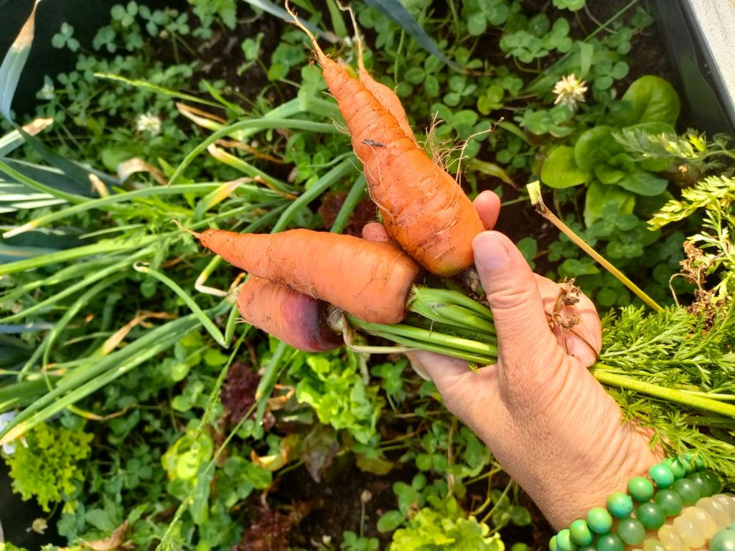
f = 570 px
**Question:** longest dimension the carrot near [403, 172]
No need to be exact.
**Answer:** 0.13 m

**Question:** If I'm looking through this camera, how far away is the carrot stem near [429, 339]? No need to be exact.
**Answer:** 0.23 m

